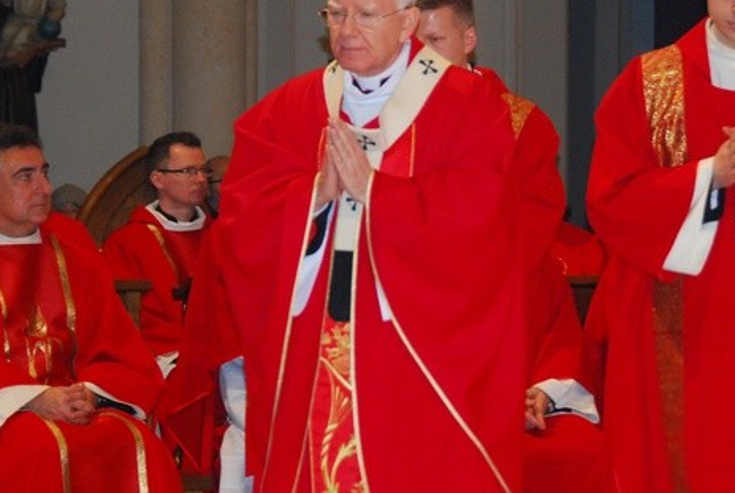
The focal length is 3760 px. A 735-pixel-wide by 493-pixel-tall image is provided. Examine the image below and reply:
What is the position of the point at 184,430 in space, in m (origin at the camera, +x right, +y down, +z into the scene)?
(-0.66, 0.66, 13.58)

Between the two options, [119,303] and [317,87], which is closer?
[317,87]

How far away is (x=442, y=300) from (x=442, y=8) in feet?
7.87

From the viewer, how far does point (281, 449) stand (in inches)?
349

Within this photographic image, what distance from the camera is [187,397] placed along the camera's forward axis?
1332cm

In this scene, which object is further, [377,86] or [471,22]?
[471,22]

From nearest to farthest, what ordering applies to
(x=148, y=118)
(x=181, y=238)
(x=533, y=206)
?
(x=533, y=206) < (x=181, y=238) < (x=148, y=118)

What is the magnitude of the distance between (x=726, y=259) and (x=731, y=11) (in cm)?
62

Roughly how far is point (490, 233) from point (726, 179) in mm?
665

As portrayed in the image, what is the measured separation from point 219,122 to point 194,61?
18.2 inches

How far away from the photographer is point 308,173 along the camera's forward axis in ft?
29.4

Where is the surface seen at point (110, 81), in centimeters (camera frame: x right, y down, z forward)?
(-155, -99, 2262)

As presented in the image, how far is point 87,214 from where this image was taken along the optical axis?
54.7 feet

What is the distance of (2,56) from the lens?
21.1m

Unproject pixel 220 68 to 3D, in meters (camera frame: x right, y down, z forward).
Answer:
(-0.84, -1.02, 21.64)

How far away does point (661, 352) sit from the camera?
952 cm

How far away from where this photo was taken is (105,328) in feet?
38.9

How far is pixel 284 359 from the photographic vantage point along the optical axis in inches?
348

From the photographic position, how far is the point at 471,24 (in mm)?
11129

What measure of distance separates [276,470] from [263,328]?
1.14 feet

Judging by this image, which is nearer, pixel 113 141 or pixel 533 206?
pixel 533 206

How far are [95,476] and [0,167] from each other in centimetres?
115

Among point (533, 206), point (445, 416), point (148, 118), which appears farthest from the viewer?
point (148, 118)
